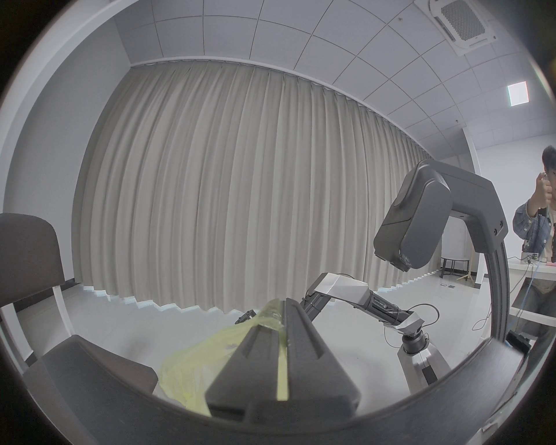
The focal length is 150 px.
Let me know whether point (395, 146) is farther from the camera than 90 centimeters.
yes
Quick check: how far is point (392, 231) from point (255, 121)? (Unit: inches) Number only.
63.5
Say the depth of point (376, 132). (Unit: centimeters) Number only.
182.4
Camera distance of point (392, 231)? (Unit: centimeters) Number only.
14.4
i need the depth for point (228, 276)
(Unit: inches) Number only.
47.6
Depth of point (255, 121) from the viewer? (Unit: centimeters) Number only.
133.3
